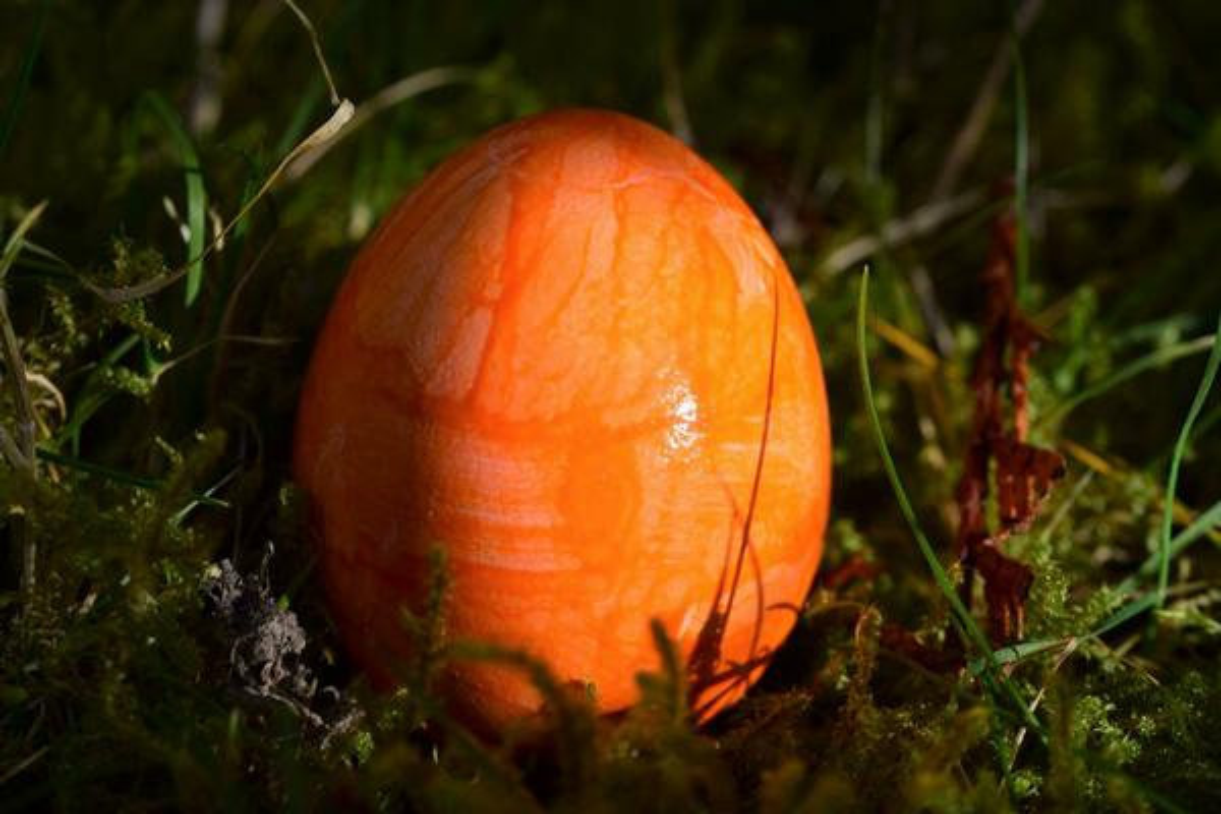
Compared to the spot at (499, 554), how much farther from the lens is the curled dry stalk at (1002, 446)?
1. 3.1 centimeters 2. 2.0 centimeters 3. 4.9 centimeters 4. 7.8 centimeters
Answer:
1
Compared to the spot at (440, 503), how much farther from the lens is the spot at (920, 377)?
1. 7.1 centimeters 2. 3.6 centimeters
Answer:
1
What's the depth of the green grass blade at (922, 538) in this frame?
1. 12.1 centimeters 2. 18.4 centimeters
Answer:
2
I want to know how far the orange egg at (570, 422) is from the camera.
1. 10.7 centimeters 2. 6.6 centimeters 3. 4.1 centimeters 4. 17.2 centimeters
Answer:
4
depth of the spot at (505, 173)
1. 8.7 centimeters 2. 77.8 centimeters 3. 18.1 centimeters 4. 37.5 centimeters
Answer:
3
